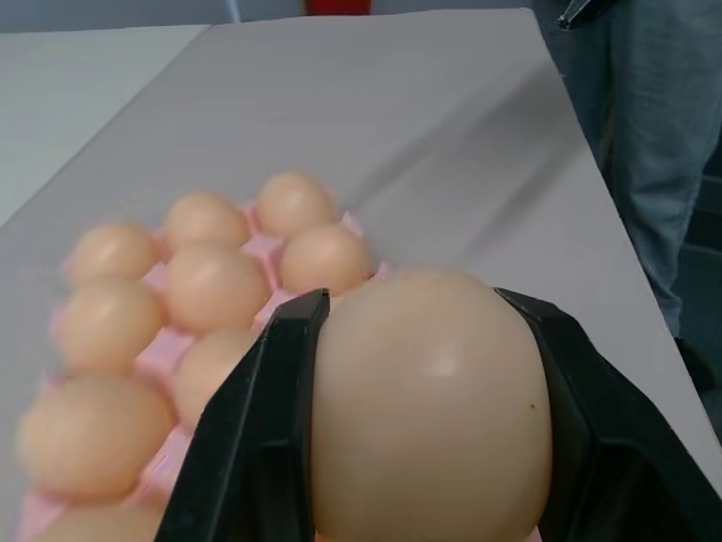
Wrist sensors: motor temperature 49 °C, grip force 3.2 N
depth check: the spot at (636,292) beyond the spot at (346,392)? Reply YES or NO. YES.
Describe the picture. A black gripper holds a tan egg above a pink carton of eggs on a grey table, with a person in jeans standing nearby.
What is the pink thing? It is an egg carton.
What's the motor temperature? 49 °C
From where the camera sits, does the spot at (420,219) lie nearer than the spot at (324,391)? Reply YES or NO. NO.
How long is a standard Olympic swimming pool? An Olympic swimming pool is 50 metres long.
